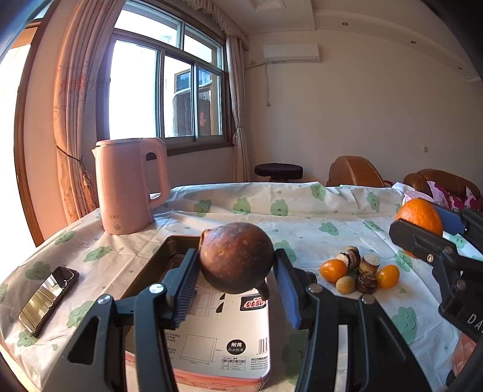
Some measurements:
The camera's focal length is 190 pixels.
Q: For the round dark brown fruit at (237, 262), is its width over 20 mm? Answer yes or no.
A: yes
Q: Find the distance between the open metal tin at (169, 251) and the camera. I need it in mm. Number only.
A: 279
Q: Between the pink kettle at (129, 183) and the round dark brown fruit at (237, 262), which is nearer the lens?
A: round dark brown fruit
